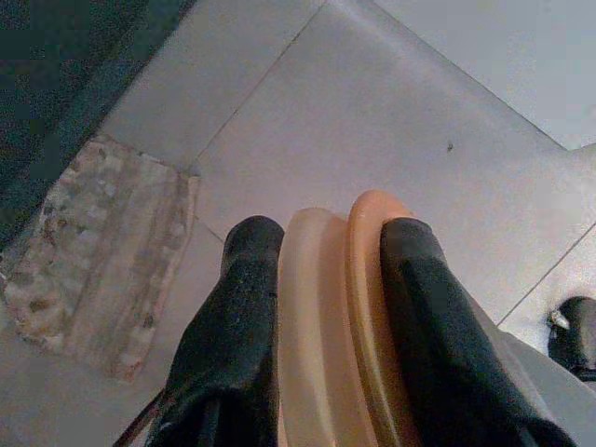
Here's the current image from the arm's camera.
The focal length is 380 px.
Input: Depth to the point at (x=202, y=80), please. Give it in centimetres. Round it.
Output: Estimated at 70 centimetres.
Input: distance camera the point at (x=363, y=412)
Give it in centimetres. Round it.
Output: Roughly 6 centimetres.
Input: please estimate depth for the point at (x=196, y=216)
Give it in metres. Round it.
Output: Depth: 0.71 metres.
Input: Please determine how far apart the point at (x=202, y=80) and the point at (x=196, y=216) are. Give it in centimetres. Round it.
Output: Straight line: 25 centimetres.
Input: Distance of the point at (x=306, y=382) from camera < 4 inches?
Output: yes
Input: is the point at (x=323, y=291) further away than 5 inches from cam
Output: no
